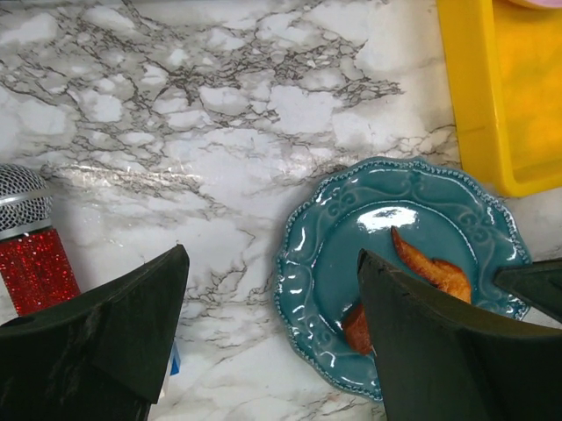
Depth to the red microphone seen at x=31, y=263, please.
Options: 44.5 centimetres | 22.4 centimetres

22.4 centimetres

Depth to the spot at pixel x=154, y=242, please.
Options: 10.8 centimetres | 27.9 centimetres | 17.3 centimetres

27.9 centimetres

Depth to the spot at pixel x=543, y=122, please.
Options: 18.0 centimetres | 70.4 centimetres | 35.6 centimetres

35.6 centimetres

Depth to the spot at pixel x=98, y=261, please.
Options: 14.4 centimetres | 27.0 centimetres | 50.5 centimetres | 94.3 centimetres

27.0 centimetres

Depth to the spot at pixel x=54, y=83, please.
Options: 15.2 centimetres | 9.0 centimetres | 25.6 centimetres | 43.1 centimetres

25.6 centimetres

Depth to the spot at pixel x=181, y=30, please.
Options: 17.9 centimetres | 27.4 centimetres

27.4 centimetres

